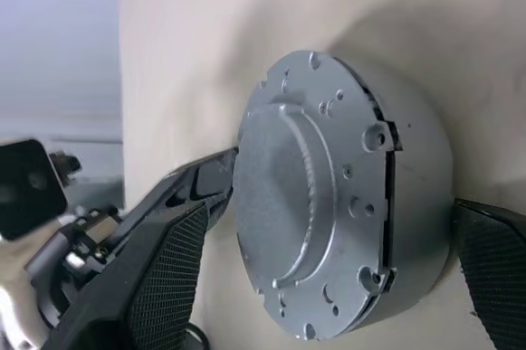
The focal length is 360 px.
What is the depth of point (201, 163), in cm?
16.2
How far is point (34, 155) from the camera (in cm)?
16.4
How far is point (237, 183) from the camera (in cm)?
14.6
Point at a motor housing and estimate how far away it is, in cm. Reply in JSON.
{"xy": [412, 182], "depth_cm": 8.3}
